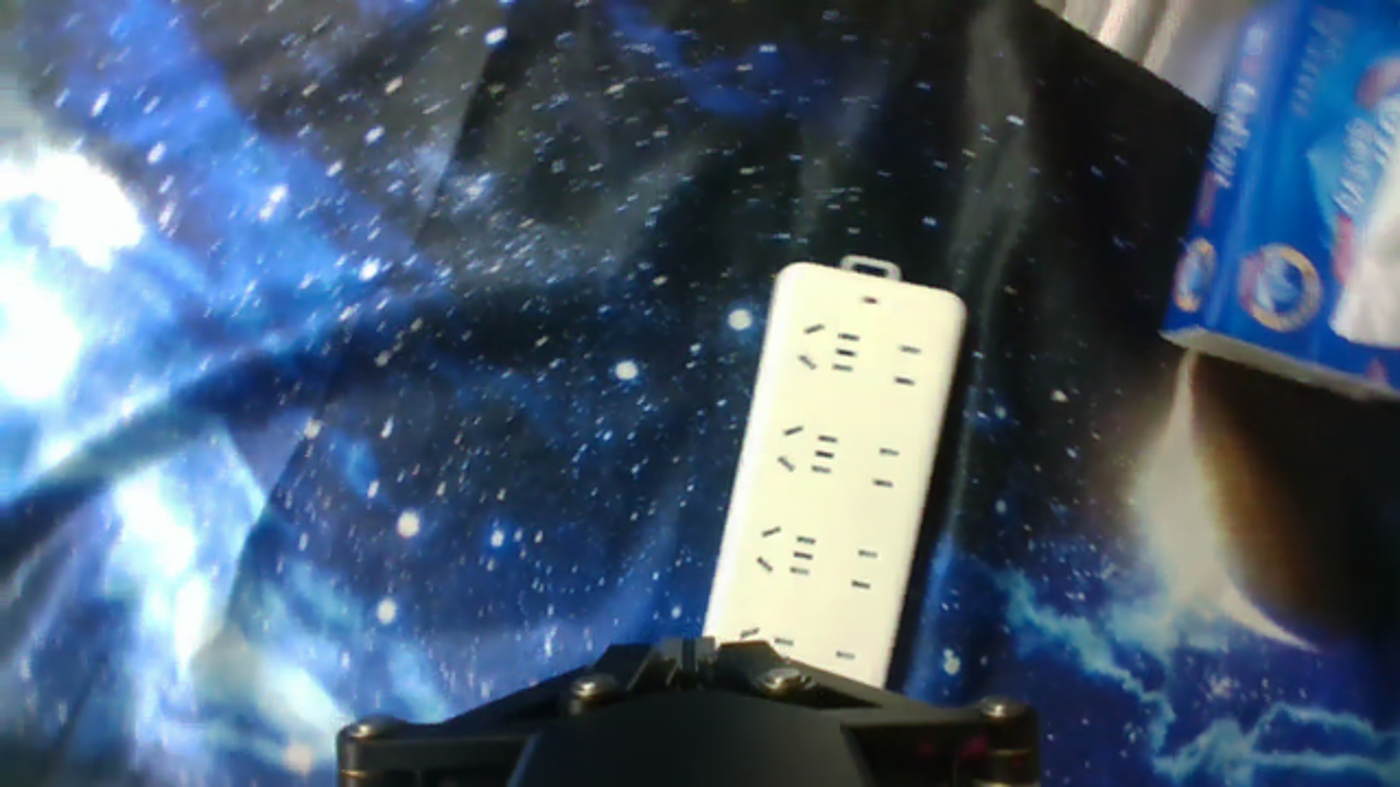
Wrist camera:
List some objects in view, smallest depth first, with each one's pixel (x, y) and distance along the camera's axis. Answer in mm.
- blue tissue box: [1289, 265], 374 mm
- white power strip: [858, 366], 391 mm

